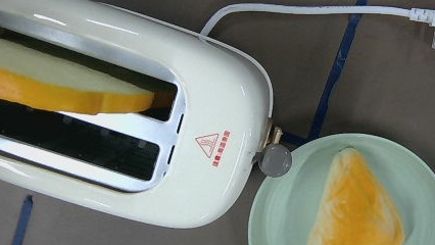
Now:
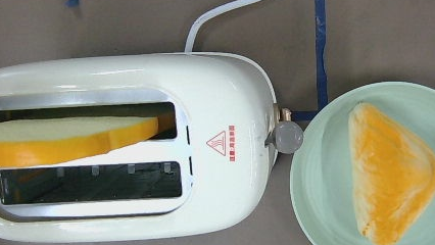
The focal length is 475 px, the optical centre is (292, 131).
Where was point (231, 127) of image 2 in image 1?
[226, 132]
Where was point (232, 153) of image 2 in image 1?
[217, 158]
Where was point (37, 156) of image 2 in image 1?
[22, 93]
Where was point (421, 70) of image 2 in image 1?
[417, 138]
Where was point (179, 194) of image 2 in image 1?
[148, 178]
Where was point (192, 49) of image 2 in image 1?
[208, 33]
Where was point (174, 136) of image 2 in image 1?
[165, 119]
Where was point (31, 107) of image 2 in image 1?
[30, 35]
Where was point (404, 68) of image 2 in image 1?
[403, 131]
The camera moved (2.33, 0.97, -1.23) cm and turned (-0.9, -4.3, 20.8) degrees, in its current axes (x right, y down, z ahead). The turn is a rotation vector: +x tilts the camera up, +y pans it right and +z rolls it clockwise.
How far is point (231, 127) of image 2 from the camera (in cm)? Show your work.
Match in image 1: (226, 132)
Lens distortion: small
Without the rotation = (226, 132) rotated by (0.9, 4.3, -20.8) degrees = (265, 142)
Disparity in x = 265 - 231 = 34 px
Pixels from centre = 265 - 292 = -27 px
Depth = (focal length · move right - pixels from centre · move ahead) / disparity = (475 · 2.33 - (-27) · (-1.23)) / 34 = (1106.75 - 33.21) / 34 = 1073.54 / 34 = 31.6 cm
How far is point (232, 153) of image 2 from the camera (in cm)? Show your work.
Match in image 1: (217, 158)
Lens distortion: small
Without the rotation = (217, 158) rotated by (0.9, 4.3, -20.8) degrees = (265, 169)
Disparity in x = 265 - 232 = 33 px
Pixels from centre = 265 - 292 = -27 px
Depth = (focal length · move right - pixels from centre · move ahead) / disparity = (475 · 2.33 - (-27) · (-1.23)) / 33 = (1106.75 - 33.21) / 33 = 1073.54 / 33 = 32.5 cm
